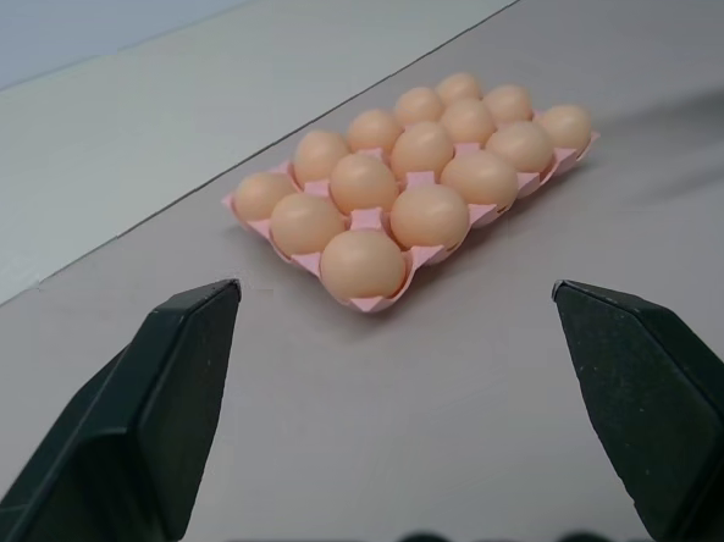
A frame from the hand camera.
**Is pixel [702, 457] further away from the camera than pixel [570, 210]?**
no

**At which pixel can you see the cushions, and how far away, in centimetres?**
I can't spot any cushions.

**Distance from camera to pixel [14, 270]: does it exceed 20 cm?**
yes

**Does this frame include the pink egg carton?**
yes

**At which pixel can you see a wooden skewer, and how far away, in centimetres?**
I can't find the wooden skewer in this picture.

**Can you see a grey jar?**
no

